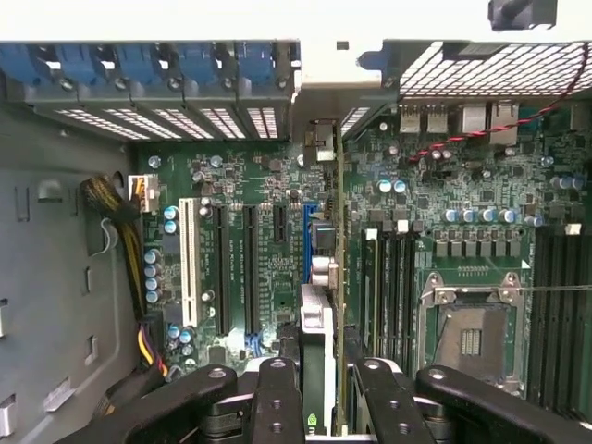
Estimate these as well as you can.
Q1. How far does the camera sit from the point at column 138, row 286? Tell me briefly.
A1. Somewhere near 9.7 inches.

Q2. Need depth of the point at column 501, row 311 from the camera. Tell me briefly.
A2. That's 10.2 inches.

Q3. Estimate the distance that separates the point at column 575, row 218 and the point at column 572, row 239. Tell me briefly.
A3. Roughly 0.6 inches.

Q4. From this vantage point, how far off is the point at column 537, row 256? Tell me briefly.
A4. Estimated at 10.1 inches.

Q5. Which of these two is further from the camera: the point at column 572, row 239, the point at column 39, row 395? Tell me briefly.
A5. It's the point at column 572, row 239.

Q6. please estimate depth for the point at column 487, row 142
Tell me briefly.
A6. Estimated at 8.8 inches.

Q7. Say the depth of the point at column 575, row 218. Tell me briefly.
A7. The point at column 575, row 218 sits about 9.9 inches away.

Q8. In the actual world, the point at column 138, row 286 is how far from the point at column 537, row 256? Tell me briefly.
A8. Close to 11.0 inches.

